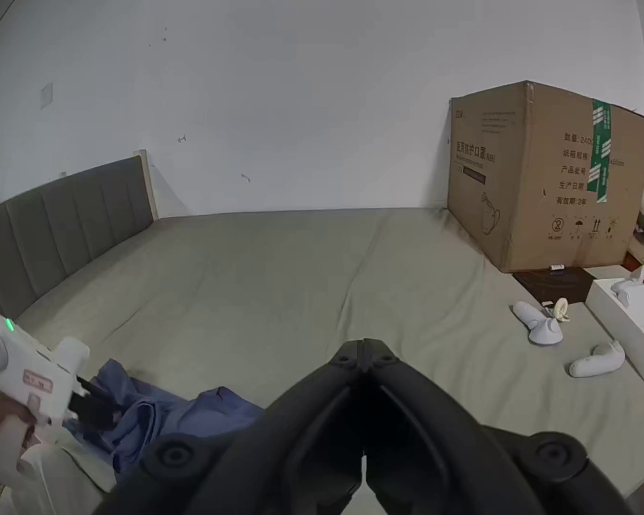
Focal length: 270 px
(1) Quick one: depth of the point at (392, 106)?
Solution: approx. 0.983 m
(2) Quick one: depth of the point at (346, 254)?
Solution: approx. 0.786 m
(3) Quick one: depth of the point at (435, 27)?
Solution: approx. 0.788 m
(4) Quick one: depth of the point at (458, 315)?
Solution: approx. 0.498 m
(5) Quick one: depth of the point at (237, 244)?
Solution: approx. 0.918 m
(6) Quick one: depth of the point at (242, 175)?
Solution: approx. 1.206 m
